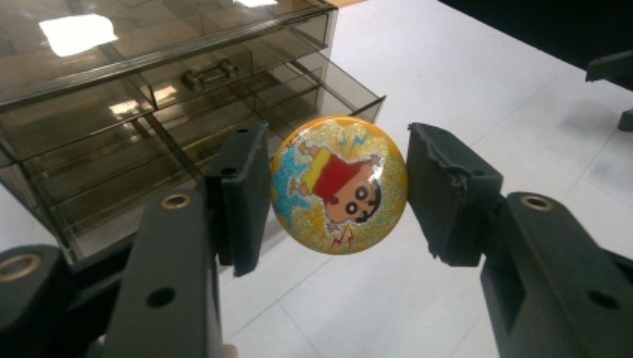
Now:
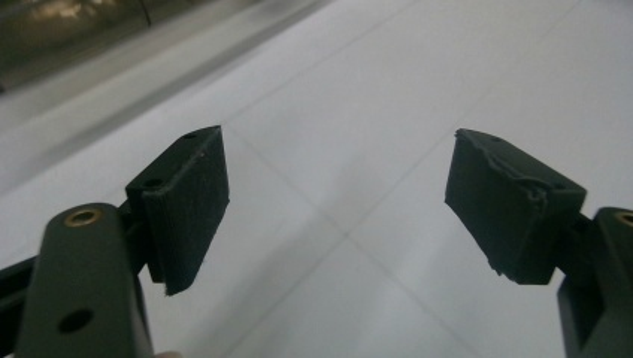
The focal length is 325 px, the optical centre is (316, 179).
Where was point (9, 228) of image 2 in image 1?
out of view
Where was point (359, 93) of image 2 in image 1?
[394, 273]
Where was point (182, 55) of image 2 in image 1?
hidden
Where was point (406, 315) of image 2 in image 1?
out of view
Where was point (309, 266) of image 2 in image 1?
out of view
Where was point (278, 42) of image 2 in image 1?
hidden
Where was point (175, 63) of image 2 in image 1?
hidden
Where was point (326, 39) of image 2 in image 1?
hidden
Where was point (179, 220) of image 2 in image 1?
on the gripper
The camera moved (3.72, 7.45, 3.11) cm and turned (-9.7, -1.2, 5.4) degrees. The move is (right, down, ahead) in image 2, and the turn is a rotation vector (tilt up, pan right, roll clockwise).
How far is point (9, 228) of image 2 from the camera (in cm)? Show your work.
In image 1: out of view, so can't triangulate
Depth ≈ 14.4 cm
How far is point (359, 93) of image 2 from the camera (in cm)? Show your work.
In image 1: (394, 273)
Lens distortion: small
With the camera's turn undone = (394, 273) rotated by (9.7, 1.2, -5.4) degrees = (404, 208)
Parallax in y = 208 − 93 = 115 px
Pixels from centre = 208 − 179 = 29 px
Depth = (focal length × move down − pixels from centre × move ahead) / parallax = (325 × 7.45 − 29 × 3.11) / 115 = (2421.25 − 90.19) / 115 = 2331.06 / 115 = 20.3 cm
